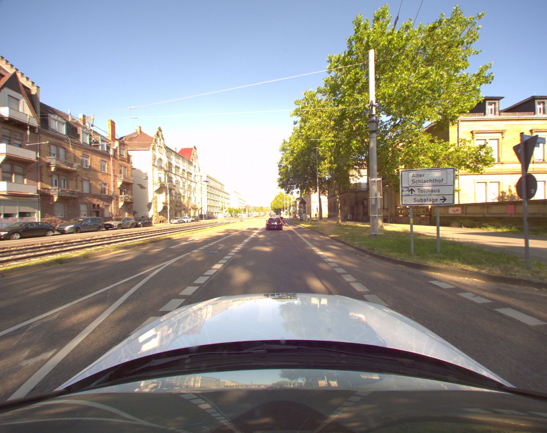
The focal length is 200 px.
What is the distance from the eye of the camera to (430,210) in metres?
18.5

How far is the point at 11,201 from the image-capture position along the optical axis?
20.4 meters

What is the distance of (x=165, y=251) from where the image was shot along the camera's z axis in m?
9.01

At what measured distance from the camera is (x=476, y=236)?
33.6 ft

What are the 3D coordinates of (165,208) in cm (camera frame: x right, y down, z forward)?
(-2644, -155, 4824)

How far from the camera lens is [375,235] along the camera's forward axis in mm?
11148

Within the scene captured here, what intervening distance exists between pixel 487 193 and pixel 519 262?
60.1 feet

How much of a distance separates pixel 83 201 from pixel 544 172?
51807 mm

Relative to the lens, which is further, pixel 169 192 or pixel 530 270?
pixel 169 192

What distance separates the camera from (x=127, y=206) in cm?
3619

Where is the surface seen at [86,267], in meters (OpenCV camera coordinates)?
(-5.79, 1.57, 6.21)

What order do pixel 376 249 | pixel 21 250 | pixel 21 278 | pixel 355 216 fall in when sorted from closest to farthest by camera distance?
1. pixel 21 278
2. pixel 376 249
3. pixel 21 250
4. pixel 355 216

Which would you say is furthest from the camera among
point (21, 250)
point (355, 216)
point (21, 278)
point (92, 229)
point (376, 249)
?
point (355, 216)

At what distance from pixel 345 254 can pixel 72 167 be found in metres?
35.3

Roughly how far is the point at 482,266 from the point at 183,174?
213ft

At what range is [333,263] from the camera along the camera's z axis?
6701mm

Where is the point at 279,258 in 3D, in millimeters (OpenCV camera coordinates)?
(93, 1549, 7501)

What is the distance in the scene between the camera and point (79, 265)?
645 cm

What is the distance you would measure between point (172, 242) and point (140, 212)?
38.9m

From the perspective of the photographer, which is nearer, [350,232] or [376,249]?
[376,249]

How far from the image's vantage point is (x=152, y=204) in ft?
143

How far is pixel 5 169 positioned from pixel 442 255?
116 feet

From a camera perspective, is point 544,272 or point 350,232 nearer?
point 544,272
